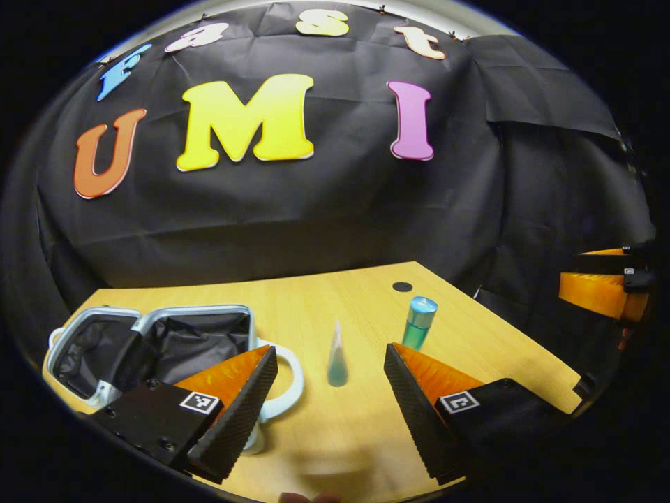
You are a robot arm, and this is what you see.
The surface at (319, 293) lies at roughly 53 cm from the camera.
The vector from the surface at (185, 278) to the surface at (381, 222) has a length of 61 cm.
The distance from the surface at (332, 132) to the surface at (319, 293) is 47 cm.
Relative to the camera, the surface at (419, 403) sits at a depth of 7 cm.
